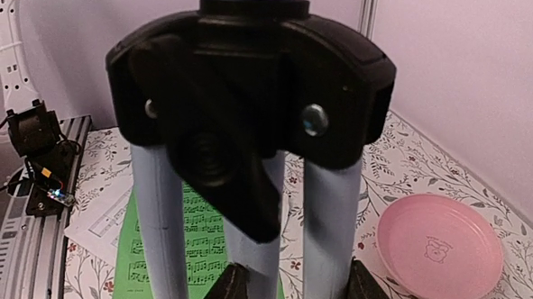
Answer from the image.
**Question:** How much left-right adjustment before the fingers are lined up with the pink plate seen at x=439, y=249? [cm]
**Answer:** 21.3 cm to the right

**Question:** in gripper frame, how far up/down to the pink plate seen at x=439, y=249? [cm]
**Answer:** 24.4 cm down

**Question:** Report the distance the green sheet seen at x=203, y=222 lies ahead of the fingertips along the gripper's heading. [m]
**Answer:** roughly 0.243 m

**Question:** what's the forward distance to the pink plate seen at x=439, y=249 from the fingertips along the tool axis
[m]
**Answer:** roughly 0.198 m

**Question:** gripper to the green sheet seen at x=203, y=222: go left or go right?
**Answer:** left

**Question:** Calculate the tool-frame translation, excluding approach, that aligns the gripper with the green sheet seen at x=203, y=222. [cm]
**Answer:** 12.3 cm to the left; 22.0 cm down

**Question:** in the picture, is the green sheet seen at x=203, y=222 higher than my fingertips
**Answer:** yes

